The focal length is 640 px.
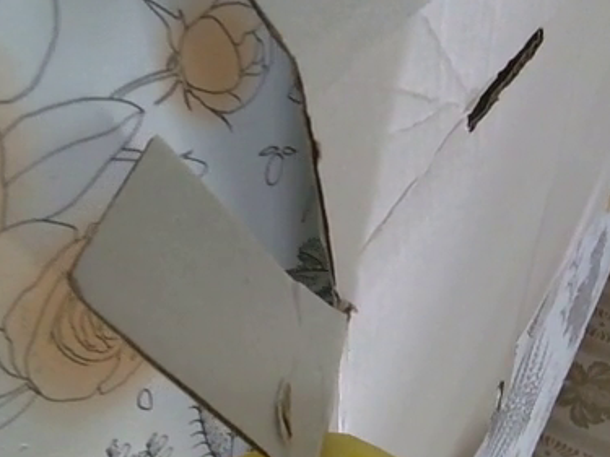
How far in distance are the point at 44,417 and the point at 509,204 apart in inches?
7.28

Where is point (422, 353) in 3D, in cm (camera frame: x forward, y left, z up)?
(20.1, -3.7, -4.0)

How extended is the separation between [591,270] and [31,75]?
49.7 cm

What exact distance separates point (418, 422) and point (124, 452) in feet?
0.479

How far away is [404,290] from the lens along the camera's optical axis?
0.169m

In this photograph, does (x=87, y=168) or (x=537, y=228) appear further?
(x=537, y=228)

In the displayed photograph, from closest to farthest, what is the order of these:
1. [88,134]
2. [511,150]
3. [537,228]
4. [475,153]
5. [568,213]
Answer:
[88,134] < [475,153] < [511,150] < [537,228] < [568,213]

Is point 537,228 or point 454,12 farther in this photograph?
point 537,228

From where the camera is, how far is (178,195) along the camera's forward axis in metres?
0.087

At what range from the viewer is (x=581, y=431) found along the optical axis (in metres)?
0.608

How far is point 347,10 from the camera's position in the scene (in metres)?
0.108

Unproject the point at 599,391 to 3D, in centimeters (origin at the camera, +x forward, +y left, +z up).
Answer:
(61.8, -28.9, -16.0)

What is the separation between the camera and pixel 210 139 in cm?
9.4

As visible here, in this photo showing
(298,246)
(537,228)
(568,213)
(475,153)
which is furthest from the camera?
(568,213)

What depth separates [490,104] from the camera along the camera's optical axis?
0.178m

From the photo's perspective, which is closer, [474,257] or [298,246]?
[298,246]

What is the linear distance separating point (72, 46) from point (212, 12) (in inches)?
0.88

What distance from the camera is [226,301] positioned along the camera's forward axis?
90mm

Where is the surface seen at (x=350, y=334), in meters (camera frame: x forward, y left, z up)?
(0.148, -0.011, -0.025)

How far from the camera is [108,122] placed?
78 millimetres

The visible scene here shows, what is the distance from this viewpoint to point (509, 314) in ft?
0.961

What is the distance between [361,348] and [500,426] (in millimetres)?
255
